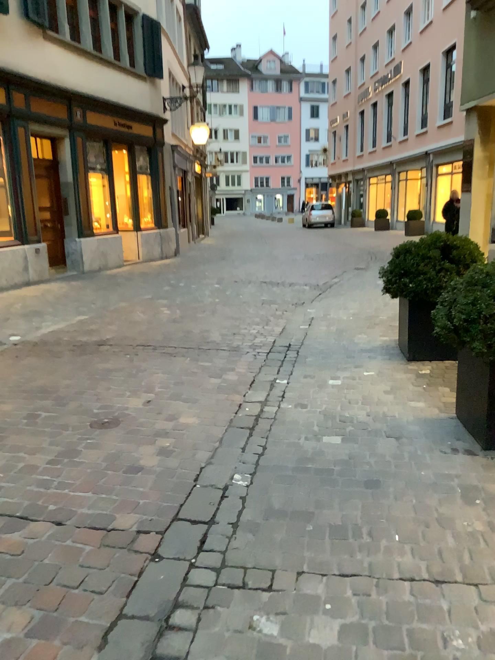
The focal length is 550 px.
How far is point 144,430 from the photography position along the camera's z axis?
10.3 feet

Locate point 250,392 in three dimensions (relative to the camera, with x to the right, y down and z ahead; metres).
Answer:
(0.03, 0.48, 3.80)

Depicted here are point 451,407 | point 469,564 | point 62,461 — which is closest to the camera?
point 469,564

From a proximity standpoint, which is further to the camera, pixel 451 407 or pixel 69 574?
pixel 451 407

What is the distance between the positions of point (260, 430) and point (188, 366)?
1313 millimetres

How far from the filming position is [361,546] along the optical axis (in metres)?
2.05

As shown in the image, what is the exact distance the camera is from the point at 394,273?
4.51 m

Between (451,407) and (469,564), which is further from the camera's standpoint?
(451,407)

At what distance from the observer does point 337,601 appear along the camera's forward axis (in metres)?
1.78

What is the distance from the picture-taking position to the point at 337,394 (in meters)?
3.69

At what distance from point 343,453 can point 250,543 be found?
0.89m

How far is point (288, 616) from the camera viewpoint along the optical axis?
173 cm

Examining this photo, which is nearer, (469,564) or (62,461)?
(469,564)

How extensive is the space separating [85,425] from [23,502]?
0.84 m

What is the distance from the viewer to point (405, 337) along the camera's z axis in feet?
14.8

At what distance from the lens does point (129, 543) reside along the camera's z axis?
82.9 inches

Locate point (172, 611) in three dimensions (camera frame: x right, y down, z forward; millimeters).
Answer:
(-238, 931, 1765)

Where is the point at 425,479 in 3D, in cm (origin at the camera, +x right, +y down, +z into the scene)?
(82, 72, 251)

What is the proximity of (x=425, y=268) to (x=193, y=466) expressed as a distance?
2.44m

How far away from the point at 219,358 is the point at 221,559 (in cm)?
261

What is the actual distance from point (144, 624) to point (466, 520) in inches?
50.8

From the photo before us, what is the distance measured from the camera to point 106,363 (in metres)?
4.39

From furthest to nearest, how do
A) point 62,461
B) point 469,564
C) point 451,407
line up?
point 451,407, point 62,461, point 469,564
